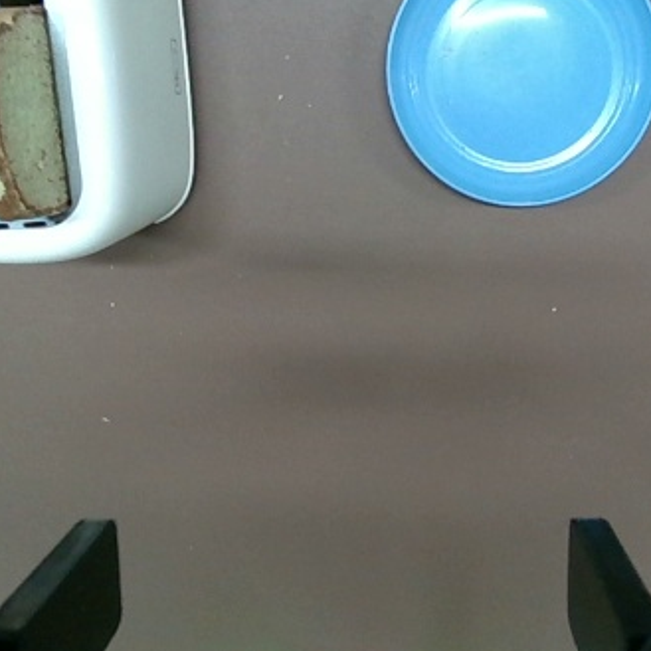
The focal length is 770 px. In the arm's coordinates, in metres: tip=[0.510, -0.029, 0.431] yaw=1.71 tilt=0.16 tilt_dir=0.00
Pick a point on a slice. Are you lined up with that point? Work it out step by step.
Slice: at (2, 64)
Spot straight below the gripper: (393, 188)
Offset right in the picture ≈ -0.178 m
Offset up in the picture ≈ 0.101 m
Picture right, in the arm's axes = (cos(yaw), sin(yaw)) = (cos(1.71), sin(1.71)) = (-0.139, 0.990)
Picture up, in the arm's axes = (-sin(yaw), cos(yaw)) = (-0.990, -0.139)
Move = offset right × picture right + offset up × picture up = -0.178 × (-0.139, 0.990) + 0.101 × (-0.990, -0.139) = (-0.075, -0.190) m
Goal = tip + move = (0.510, -0.029) + (-0.075, -0.190) = (0.435, -0.219) m
Distance to move = √((-0.075)² + (-0.190)²) = 0.204 m
Lined up (within 0.02 m)? 0.204 ≥ 0.02, so no
